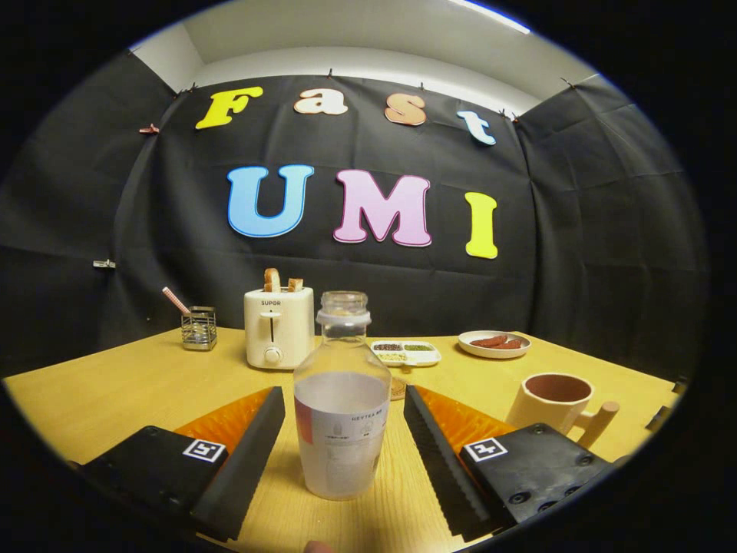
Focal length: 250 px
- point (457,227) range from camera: 91 cm
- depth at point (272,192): 76 cm
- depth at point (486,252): 95 cm
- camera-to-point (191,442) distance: 6 cm
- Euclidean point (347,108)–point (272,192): 57 cm
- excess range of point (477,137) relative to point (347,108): 15 cm
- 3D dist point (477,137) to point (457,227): 63 cm
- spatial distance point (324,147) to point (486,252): 78 cm
